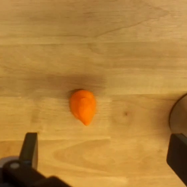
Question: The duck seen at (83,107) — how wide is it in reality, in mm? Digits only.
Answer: 40

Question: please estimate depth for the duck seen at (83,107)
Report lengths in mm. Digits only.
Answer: 338

